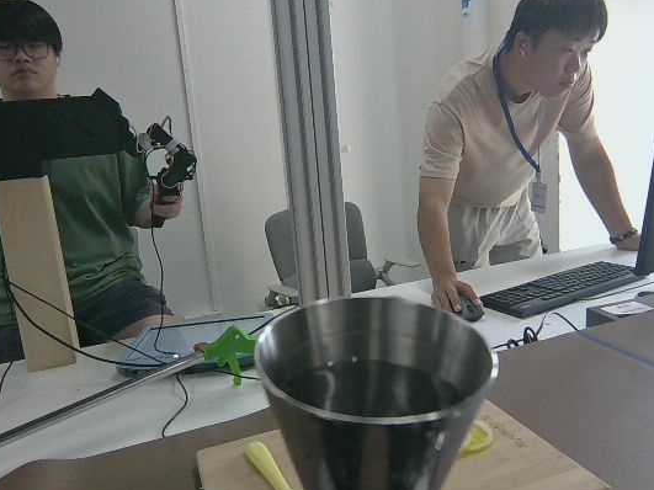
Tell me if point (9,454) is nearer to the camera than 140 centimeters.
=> yes
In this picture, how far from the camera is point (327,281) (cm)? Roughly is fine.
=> About 69 centimeters.
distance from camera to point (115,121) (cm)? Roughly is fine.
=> Close to 116 centimeters.
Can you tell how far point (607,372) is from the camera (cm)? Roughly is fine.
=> 74 centimeters, roughly.
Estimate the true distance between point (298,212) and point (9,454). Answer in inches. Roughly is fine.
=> Around 23 inches.
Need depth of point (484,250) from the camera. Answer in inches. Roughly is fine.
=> Depth: 73 inches.
